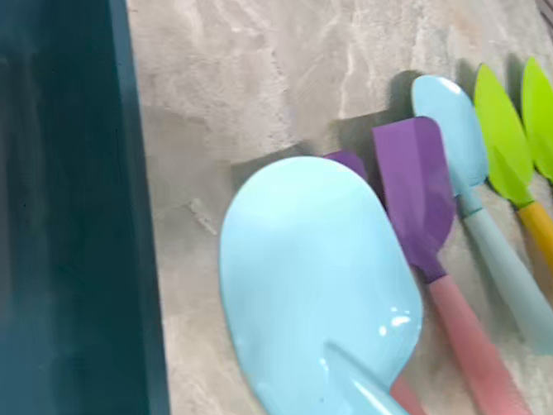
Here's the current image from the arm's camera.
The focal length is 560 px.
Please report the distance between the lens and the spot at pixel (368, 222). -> 29.4 cm from the camera.
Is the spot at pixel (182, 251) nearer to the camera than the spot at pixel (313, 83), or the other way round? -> The spot at pixel (182, 251), by the look of it.
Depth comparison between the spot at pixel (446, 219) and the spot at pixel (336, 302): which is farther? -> The spot at pixel (446, 219) lies farther out.
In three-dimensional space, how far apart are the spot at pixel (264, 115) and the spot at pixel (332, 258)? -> My estimate is 9.0 cm.
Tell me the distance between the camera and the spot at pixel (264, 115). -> It's roughly 31.8 cm from the lens.
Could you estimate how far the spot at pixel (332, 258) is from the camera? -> Approximately 28.1 cm.
